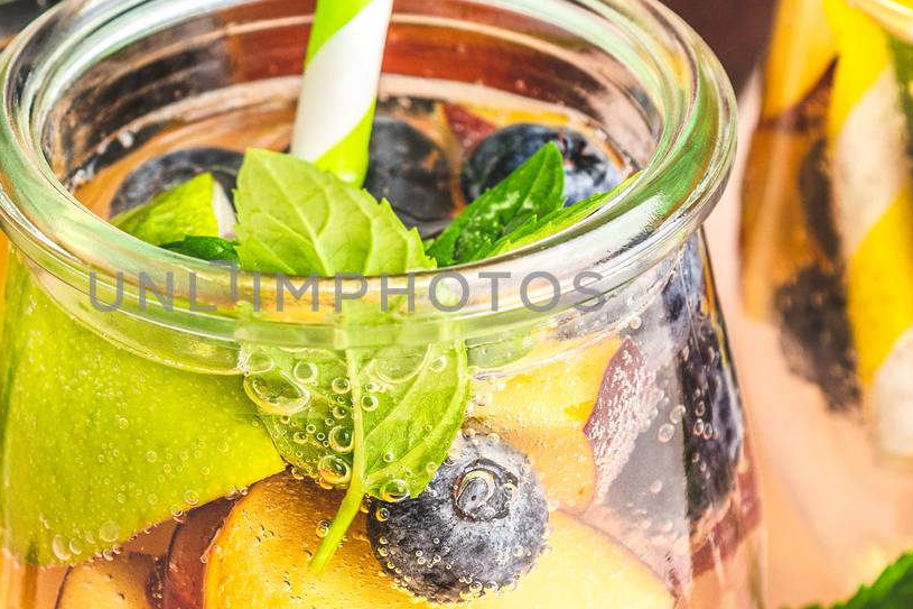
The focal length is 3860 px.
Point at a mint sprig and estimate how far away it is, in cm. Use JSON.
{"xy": [345, 384], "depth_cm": 32.6}
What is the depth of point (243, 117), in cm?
38.2
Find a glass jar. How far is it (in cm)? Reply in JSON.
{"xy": [204, 531], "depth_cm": 33.3}
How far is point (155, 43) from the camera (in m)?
0.373
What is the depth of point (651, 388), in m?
0.343
